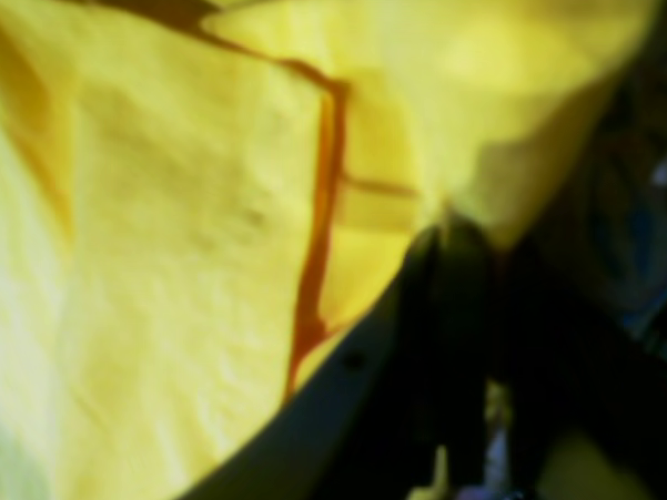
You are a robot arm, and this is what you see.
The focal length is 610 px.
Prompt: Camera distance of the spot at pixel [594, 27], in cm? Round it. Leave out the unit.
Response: 9

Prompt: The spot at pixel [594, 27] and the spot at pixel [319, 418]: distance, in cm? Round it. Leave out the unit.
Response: 7

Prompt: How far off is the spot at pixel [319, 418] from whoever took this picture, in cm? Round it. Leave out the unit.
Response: 7

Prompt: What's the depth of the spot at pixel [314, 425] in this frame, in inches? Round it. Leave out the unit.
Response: 3

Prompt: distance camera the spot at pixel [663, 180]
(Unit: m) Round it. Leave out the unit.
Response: 0.10

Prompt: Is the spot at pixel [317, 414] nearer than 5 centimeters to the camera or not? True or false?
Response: false

